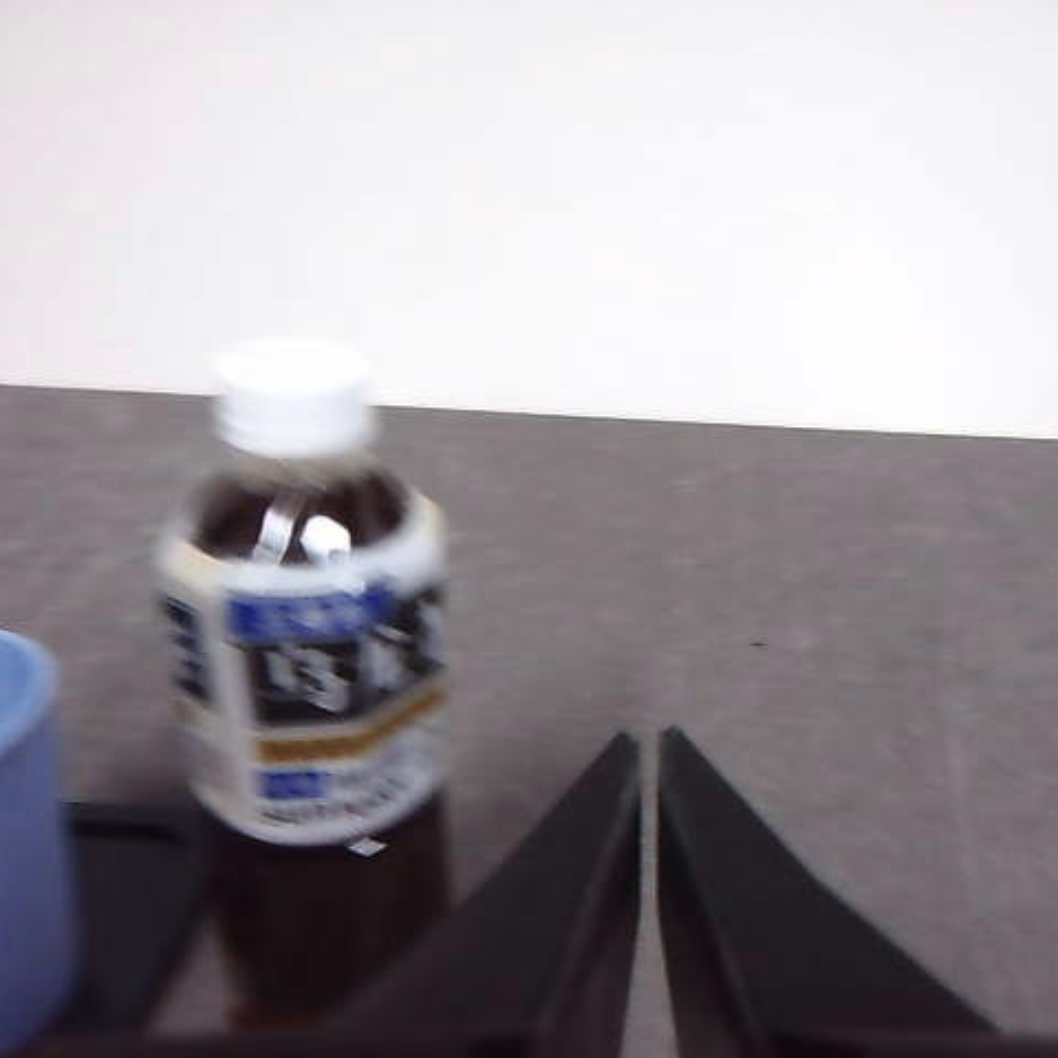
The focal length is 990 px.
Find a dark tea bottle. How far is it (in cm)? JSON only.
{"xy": [300, 563], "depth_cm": 20.5}
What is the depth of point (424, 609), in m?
0.22
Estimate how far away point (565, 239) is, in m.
0.67
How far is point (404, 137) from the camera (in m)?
0.64
